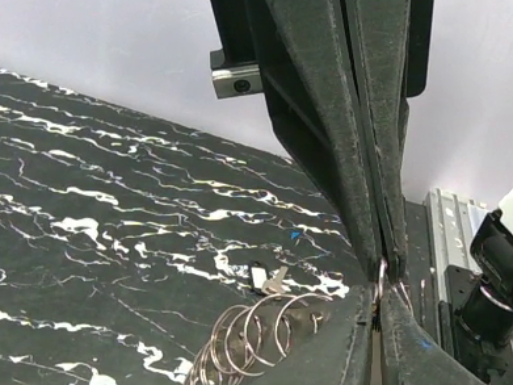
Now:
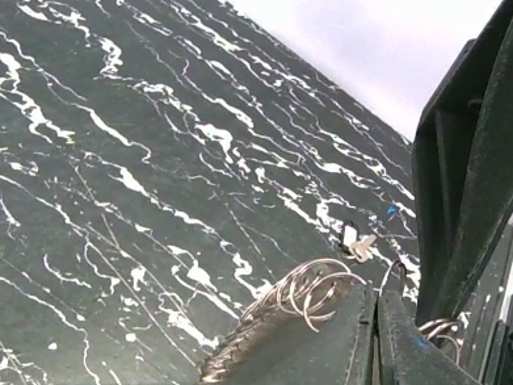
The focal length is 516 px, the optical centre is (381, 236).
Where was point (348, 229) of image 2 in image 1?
[255, 270]
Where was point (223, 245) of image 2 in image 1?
[121, 339]
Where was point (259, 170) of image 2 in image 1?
[138, 245]
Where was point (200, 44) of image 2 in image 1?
[31, 137]
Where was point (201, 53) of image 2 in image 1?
[35, 146]
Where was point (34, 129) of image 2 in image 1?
out of view
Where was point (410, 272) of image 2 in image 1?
[334, 289]
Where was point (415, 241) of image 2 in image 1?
[329, 256]
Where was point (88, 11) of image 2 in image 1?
out of view
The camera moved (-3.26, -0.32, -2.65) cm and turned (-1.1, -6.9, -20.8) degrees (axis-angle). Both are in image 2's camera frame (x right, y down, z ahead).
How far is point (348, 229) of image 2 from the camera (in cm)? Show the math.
Same point in image 1: (255, 270)
Lens distortion: small
Without the rotation = (255, 270) rotated by (1.1, 6.9, 20.8) degrees = (316, 225)
Shift in x = 316 - 348 = -32 px
Pixels from centre = 316 - 381 = -65 px
Depth = (focal length · move right - pixels from centre · move ahead) / shift = (516 · (-3.26) - (-65) · (-2.65)) / (-32) = (-1682.16 - 172.25) / (-32) = -1854.41 / (-32) = 58.0 cm
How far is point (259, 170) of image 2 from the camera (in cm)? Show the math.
Same point in image 1: (138, 245)
Lens distortion: small
Without the rotation = (138, 245) rotated by (1.1, 6.9, 20.8) degrees = (222, 163)
Shift in x = 222 - 259 = -37 px
Pixels from centre = 222 - 381 = -159 px
Depth = (focal length · move right - pixels from centre · move ahead) / shift = (516 · (-3.26) - (-159) · (-2.65)) / (-37) = (-1682.16 - 421.35) / (-37) = -2103.51 / (-37) = 56.9 cm
